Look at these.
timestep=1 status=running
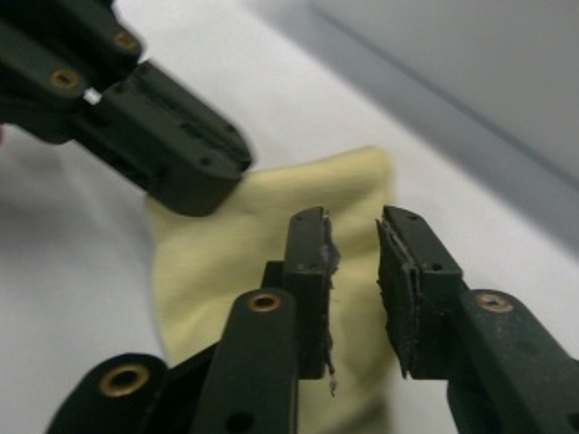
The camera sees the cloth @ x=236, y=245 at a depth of 106 mm.
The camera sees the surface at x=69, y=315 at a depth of 151 mm.
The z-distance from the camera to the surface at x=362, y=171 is 101 mm.
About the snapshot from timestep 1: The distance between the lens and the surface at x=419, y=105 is 191 mm.
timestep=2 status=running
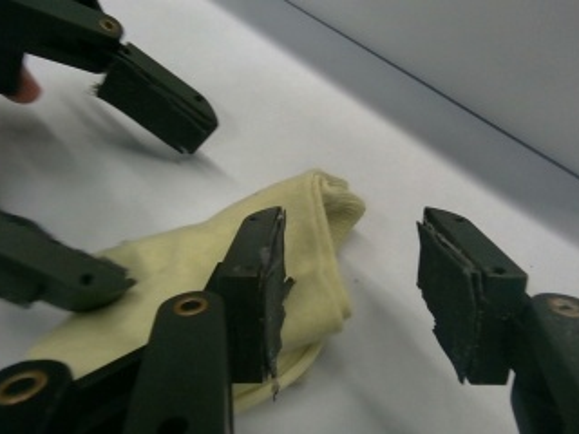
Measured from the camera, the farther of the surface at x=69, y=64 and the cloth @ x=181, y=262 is the surface at x=69, y=64.
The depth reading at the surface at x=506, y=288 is 66 mm.
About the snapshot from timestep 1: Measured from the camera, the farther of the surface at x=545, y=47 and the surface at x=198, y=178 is the surface at x=545, y=47.
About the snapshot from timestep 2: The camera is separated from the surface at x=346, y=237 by 140 mm.
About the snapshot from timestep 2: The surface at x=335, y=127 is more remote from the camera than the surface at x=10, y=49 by 46 mm.
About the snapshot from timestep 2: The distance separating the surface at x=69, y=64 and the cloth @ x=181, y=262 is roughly 87 mm.
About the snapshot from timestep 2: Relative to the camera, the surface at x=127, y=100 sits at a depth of 149 mm.
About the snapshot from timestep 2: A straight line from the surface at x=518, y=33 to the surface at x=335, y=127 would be 76 mm long.
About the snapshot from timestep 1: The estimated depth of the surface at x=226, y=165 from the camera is 111 mm.
